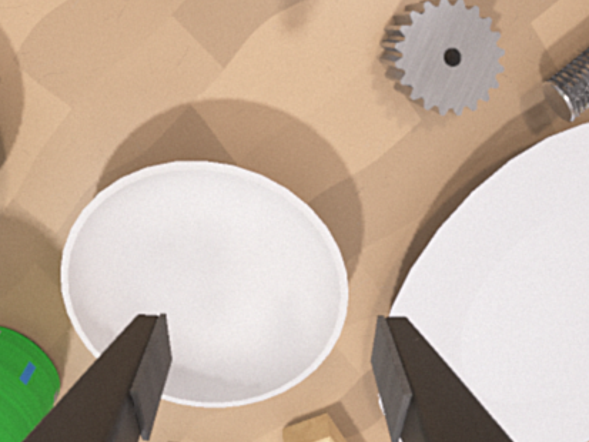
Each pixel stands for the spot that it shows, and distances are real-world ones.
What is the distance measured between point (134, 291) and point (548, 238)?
20.4cm

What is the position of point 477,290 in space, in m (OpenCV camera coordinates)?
(0.091, 0.033, 0.215)

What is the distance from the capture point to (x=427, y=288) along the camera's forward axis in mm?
197

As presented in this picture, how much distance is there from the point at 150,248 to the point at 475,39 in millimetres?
159

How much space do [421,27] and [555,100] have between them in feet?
0.219

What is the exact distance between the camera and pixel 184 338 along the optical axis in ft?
0.703

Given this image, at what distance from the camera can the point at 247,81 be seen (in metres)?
0.174

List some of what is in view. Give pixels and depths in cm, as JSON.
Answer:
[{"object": "bowl", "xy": [208, 278], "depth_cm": 20.4}, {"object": "gear", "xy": [428, 49], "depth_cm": 15.0}, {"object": "plate", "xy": [571, 280], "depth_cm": 21.7}]

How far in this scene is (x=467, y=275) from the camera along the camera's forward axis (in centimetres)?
20.5

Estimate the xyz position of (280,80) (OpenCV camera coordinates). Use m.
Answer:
(-0.005, -0.055, 0.175)

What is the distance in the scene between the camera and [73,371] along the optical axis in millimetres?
229

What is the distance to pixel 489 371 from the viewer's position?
239mm

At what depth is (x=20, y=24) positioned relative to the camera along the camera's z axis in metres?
0.156

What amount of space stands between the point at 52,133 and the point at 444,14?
163 mm

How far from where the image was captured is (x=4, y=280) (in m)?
0.203
